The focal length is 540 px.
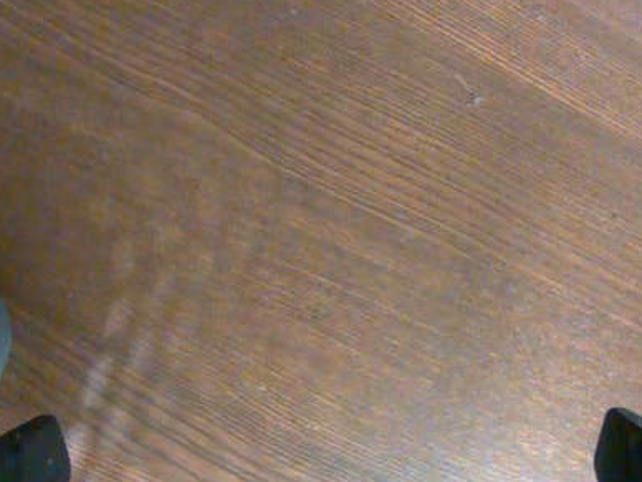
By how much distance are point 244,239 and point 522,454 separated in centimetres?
19.5

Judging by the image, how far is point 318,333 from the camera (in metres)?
0.289

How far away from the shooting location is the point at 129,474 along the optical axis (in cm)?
28.0

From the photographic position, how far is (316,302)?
0.952 feet

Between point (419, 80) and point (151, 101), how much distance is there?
0.146 meters

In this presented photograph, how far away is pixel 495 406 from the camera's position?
11.56 inches

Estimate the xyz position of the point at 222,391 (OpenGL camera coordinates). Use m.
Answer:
(-0.052, -0.080, -0.285)

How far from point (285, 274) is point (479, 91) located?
0.149m

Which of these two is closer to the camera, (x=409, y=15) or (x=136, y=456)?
(x=136, y=456)

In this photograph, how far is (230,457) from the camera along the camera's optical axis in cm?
28.3

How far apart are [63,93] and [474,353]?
0.261m

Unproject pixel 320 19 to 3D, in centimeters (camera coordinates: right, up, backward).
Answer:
(0.0, 12.2, -29.8)

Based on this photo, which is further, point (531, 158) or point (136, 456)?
point (531, 158)

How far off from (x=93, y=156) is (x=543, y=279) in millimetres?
254

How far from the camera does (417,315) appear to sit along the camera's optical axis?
293 mm

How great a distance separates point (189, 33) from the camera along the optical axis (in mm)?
293

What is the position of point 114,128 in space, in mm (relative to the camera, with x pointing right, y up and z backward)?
(-109, 59, -288)

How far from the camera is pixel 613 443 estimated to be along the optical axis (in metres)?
0.089

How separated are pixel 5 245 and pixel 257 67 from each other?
0.530ft

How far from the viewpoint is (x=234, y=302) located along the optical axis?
28.7cm
